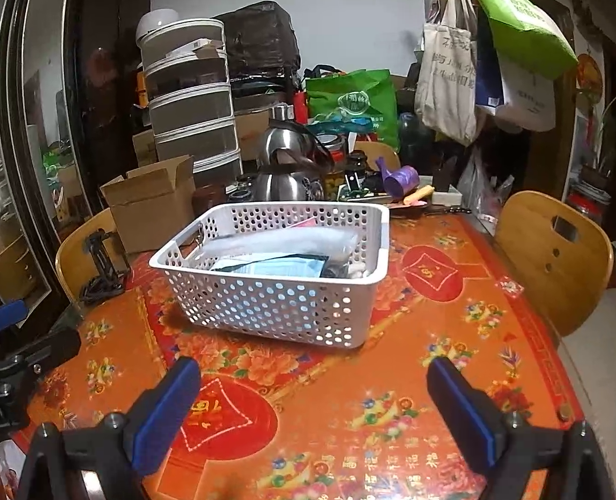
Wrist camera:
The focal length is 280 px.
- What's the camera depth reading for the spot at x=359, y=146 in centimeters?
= 112.7
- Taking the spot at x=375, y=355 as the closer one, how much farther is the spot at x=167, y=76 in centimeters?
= 25.9
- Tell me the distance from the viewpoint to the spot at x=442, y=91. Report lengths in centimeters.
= 73.5
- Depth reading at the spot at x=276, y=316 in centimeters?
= 32.5
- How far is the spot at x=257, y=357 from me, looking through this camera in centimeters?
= 35.1
